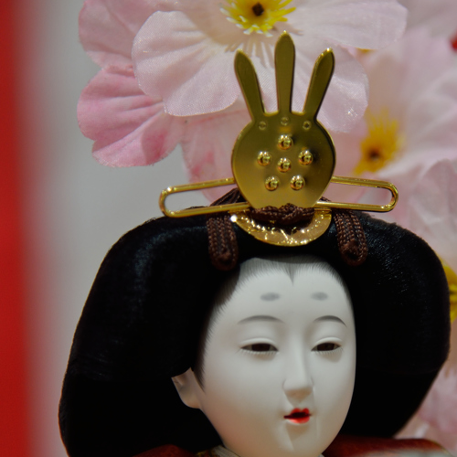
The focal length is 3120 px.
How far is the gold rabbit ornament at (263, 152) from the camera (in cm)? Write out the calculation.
Edges: (159, 204), (396, 190)
Real span: about 5.0 cm
Apparent span = sqrt((396 - 159)^2 + (204 - 190)^2) = 237 px
Depth = focal length * real span / apparent span = 3120 * 5.0 / 237 = 65.8 cm
